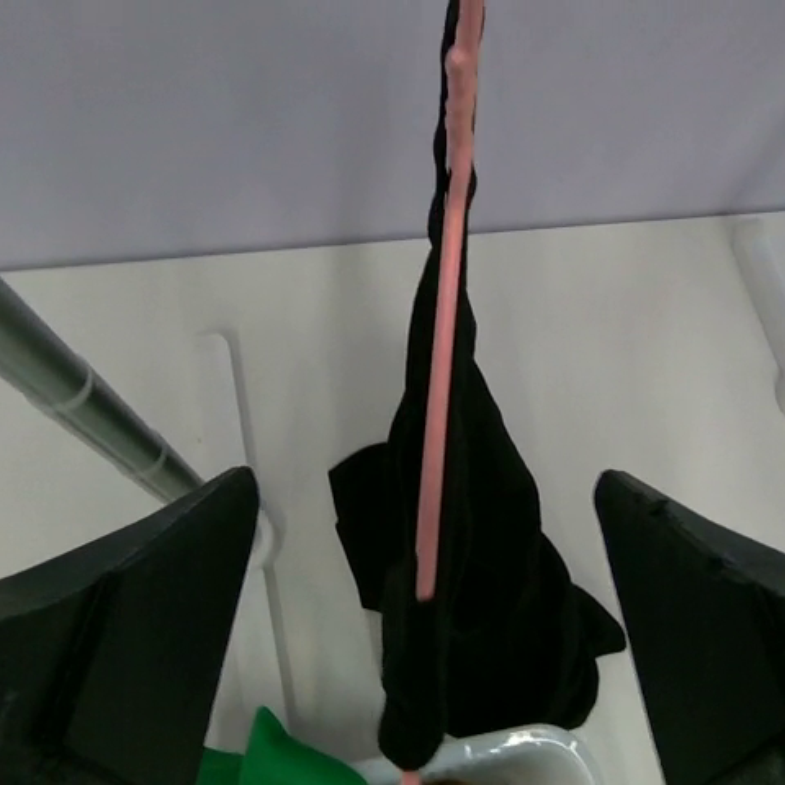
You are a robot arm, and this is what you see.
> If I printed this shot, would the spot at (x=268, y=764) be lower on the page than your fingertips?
Yes.
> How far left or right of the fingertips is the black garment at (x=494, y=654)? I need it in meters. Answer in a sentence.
The off-center distance of the black garment at (x=494, y=654) from the gripper centerline is 0.039 m to the right.
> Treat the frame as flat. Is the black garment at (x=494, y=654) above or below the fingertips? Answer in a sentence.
The black garment at (x=494, y=654) appears below the fingertips in the frame.
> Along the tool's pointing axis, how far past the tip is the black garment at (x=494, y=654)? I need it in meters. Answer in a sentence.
Along the tool axis, the black garment at (x=494, y=654) sits beyond the tool tip by 0.070 m.
